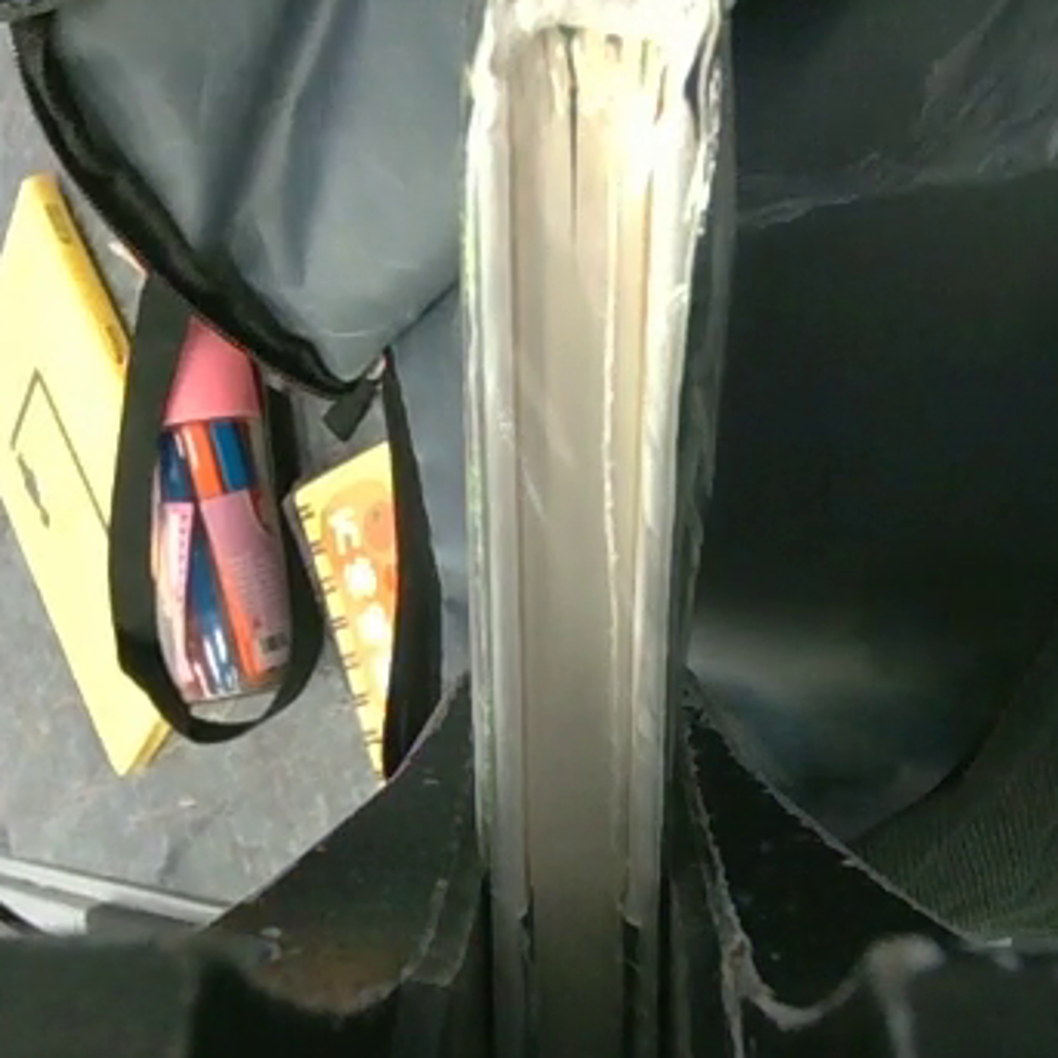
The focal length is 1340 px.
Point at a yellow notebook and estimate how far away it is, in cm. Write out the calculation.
Pixel: (44, 356)
Endpoints: (23, 185), (79, 687)
Size in pixels = sqrt((79 - 23)^2 + (687 - 185)^2) = 505 px
True size: about 22.1 cm
Depth = focal length * true size / size in pixels = 1340 * 22.1 / 505 = 58.6 cm
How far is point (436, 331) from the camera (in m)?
0.36
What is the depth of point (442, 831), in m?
0.10
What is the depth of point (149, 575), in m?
0.46
